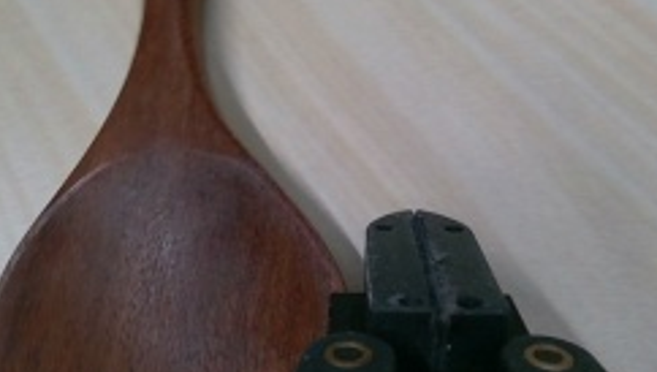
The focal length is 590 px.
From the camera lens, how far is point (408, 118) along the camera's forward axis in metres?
0.136

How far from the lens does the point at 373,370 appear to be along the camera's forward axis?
66 millimetres

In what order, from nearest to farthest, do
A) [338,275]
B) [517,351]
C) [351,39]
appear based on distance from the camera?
[517,351], [338,275], [351,39]

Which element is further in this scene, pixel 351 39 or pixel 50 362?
pixel 351 39

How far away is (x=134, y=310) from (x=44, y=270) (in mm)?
21

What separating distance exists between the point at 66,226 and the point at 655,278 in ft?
0.383

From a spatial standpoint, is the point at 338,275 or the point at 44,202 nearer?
the point at 338,275

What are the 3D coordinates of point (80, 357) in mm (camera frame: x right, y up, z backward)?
(-42, -29, -101)

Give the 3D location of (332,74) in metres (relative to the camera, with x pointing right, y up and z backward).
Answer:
(0.001, 0.026, -0.142)

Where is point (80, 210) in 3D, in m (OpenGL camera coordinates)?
(-0.048, -0.005, -0.116)

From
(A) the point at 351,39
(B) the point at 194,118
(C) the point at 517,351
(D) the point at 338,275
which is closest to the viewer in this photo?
(C) the point at 517,351

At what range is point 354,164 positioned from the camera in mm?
133

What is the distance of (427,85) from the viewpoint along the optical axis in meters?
0.138

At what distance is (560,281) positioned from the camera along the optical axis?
0.387ft

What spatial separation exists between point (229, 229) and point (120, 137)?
0.034m

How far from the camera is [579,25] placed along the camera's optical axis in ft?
0.455

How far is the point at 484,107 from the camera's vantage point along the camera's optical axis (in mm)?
134

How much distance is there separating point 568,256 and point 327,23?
3.12 inches

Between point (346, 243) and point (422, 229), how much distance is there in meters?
0.023

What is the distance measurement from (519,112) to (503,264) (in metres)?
0.036

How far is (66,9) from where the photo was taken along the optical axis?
6.26 inches

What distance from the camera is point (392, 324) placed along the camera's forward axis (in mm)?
74

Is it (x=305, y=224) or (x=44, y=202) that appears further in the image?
(x=44, y=202)
